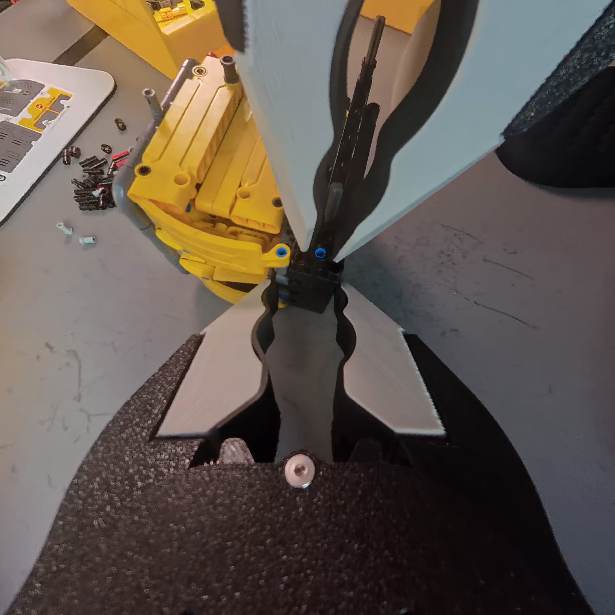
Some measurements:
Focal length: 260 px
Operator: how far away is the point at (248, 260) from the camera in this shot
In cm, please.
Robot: Roughly 11.2 cm.
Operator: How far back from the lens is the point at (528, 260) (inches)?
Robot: Roughly 7.6 in.
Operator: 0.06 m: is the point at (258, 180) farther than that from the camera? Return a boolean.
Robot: True
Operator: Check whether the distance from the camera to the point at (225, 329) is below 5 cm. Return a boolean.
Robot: False
